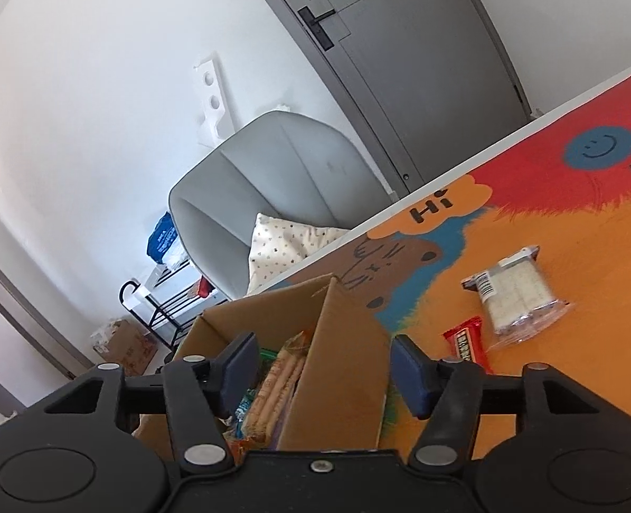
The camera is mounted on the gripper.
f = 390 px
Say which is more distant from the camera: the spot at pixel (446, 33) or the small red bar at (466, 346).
spot at pixel (446, 33)
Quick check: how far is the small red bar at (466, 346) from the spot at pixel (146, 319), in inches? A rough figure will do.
93
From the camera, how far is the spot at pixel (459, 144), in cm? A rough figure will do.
185
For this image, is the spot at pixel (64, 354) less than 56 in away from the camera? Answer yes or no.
no
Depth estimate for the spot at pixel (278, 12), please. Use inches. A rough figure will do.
60
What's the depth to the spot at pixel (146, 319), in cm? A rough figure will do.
228
